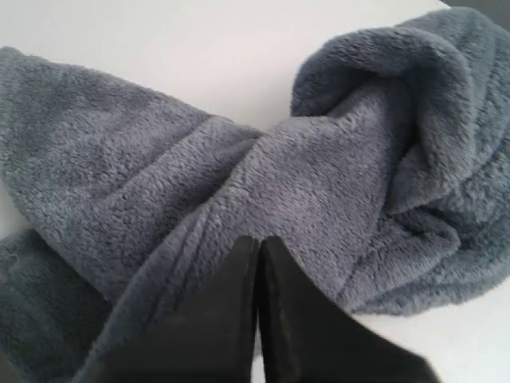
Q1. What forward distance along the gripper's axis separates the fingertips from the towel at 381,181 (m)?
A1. 0.066

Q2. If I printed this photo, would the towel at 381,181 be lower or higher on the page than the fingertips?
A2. higher

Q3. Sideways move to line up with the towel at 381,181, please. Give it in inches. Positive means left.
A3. -2.2

